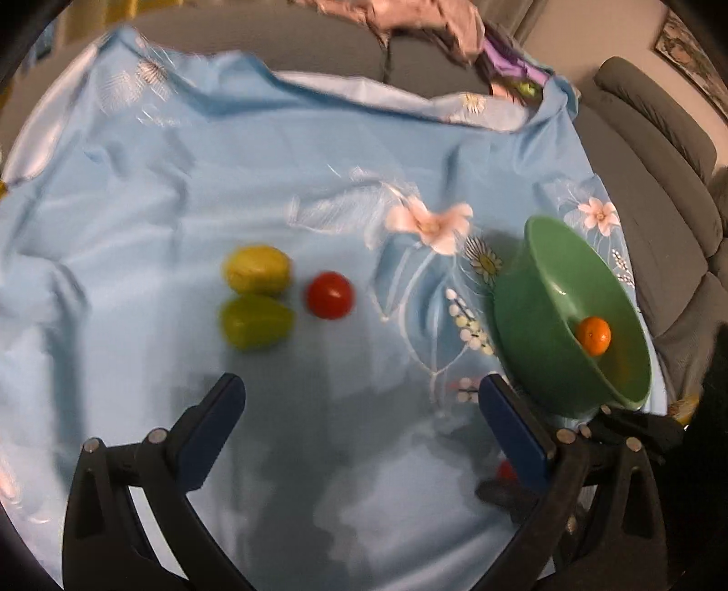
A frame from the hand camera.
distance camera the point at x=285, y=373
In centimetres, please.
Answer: Around 15.6 cm
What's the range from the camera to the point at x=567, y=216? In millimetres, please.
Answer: Around 484 mm
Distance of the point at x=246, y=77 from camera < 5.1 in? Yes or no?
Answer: No
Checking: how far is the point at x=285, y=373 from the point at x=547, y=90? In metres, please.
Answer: Around 0.736 m
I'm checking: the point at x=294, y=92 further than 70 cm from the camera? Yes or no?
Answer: No
